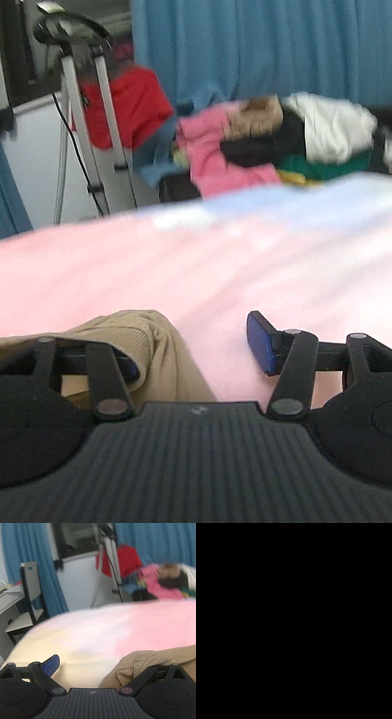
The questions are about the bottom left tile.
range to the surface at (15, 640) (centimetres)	110
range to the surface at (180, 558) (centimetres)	110
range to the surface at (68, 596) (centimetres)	158
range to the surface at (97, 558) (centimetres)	114
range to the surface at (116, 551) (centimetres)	89
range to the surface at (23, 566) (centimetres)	72
